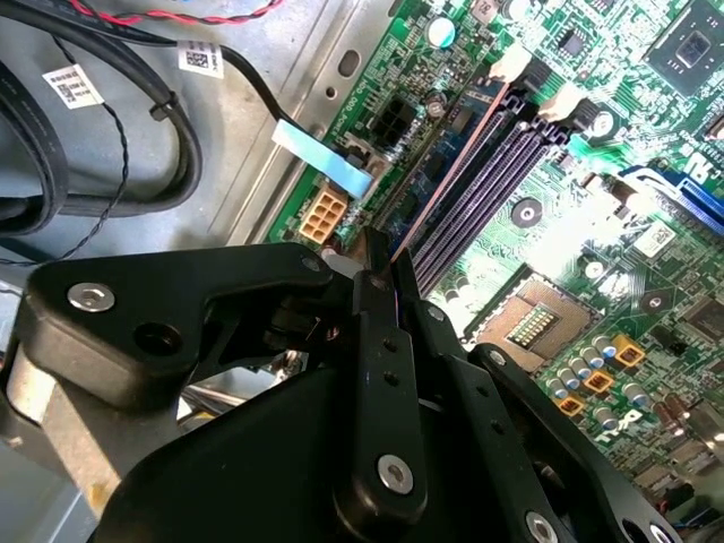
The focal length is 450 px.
Query: What is the distance between the camera and the thin green ram seen at (453, 170)? Reply in plain English.
Result: Approximately 15.0 cm.
Query: depth check: the spot at (414, 181) vs the spot at (627, 368), which is farther
Reply in plain English.
Result: The spot at (627, 368), I'd say.
Query: Camera-to-spot at (710, 306) range? Reply in plain English.
Result: I'd estimate 19.1 cm.
Query: what is distance of the spot at (393, 113) to the camera
Reply in plain English.
Result: Roughly 14.7 cm from the viewpoint.
Query: Compare the depth of the spot at (121, 89) and the spot at (95, 23). Which is farther? Reply in plain English.
Result: Probably the spot at (121, 89).
Query: How much distance separates the camera from the spot at (337, 249)? Reply in plain English.
Result: It's roughly 17.0 cm from the lens.
Query: What is the Euclidean distance between the thin green ram seen at (453, 170) and the spot at (337, 249)? Reply in plain English.
Result: About 5.1 cm apart.
